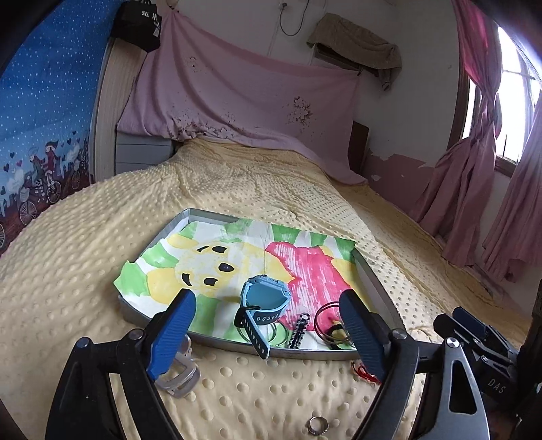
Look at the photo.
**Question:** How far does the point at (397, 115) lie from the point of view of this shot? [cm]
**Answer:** 121.0

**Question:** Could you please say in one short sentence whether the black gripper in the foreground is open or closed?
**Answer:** The gripper is open, with its two fingers spread apart.

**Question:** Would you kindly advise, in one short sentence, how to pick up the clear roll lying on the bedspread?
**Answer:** Please grip it gently by its opposite outer sides and lift it straight up.

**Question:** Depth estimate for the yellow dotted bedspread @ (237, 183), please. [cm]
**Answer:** 65.0

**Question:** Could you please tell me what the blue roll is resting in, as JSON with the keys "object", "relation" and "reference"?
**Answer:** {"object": "blue roll", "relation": "in", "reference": "colourful flower-patterned tray"}

